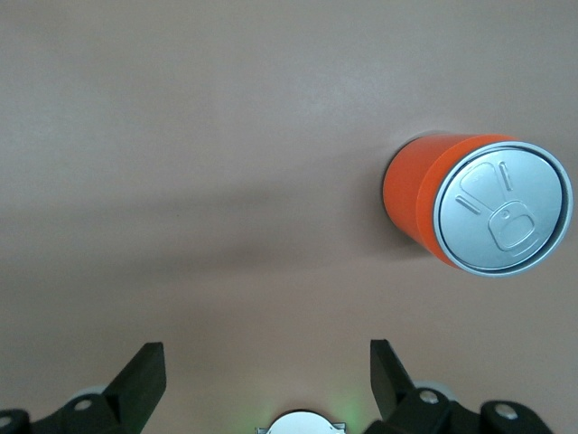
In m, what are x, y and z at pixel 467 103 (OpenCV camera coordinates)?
(0.290, -0.189, 0.571)

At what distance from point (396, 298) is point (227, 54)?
518 mm

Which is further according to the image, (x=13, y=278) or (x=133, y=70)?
(x=13, y=278)

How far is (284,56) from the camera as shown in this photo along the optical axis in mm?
556

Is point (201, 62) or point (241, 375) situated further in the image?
point (241, 375)

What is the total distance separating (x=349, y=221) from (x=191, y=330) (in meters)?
0.365

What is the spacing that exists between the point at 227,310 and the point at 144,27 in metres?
0.500

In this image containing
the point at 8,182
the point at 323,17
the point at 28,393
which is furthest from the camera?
the point at 28,393

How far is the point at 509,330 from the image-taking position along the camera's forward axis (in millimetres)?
669

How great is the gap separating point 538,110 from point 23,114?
2.804 ft

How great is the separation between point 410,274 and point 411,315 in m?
0.083

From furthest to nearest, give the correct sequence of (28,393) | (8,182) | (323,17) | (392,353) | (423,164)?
(28,393), (8,182), (323,17), (423,164), (392,353)

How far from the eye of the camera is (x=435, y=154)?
1.468ft

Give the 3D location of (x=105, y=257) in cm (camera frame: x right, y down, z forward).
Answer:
(-34.0, 7.1, 63.5)

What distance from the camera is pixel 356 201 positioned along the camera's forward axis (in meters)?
0.611

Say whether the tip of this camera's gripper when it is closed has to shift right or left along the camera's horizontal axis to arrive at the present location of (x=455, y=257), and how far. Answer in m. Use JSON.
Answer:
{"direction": "right", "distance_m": 0.209}

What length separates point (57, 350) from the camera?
681mm

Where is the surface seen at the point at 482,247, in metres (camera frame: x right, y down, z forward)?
(0.229, 0.035, 0.416)

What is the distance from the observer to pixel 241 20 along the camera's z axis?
1.782 feet

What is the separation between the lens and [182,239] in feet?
2.057

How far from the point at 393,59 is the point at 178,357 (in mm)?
667

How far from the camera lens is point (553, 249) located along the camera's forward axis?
1.380ft

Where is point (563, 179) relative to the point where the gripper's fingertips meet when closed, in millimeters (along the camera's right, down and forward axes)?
(322, -104, 232)

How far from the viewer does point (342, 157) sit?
593 mm

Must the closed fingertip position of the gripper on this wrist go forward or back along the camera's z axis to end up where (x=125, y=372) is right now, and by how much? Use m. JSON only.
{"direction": "back", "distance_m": 0.037}

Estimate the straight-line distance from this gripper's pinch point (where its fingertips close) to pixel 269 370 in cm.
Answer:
58.1

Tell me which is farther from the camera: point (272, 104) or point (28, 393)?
point (28, 393)
